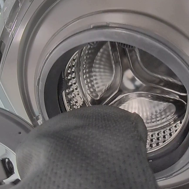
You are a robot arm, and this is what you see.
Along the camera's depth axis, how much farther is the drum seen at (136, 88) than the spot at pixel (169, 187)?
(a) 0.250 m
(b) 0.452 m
a
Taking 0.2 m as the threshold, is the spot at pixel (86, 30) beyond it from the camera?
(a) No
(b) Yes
a
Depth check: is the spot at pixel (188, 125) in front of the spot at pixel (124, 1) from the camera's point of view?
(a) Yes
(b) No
b
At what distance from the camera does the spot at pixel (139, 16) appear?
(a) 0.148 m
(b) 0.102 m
b
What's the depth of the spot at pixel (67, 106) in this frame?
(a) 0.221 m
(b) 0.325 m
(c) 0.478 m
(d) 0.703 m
b
